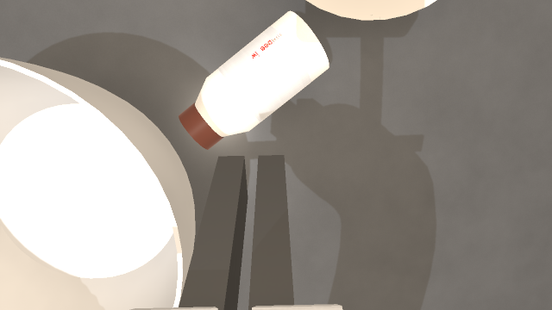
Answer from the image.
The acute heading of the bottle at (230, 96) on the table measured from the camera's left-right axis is 38 deg.
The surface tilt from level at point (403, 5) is 31 deg.
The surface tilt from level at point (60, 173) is 0 deg.
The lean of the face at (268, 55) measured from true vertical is 71 deg.
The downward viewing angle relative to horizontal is 78 deg.
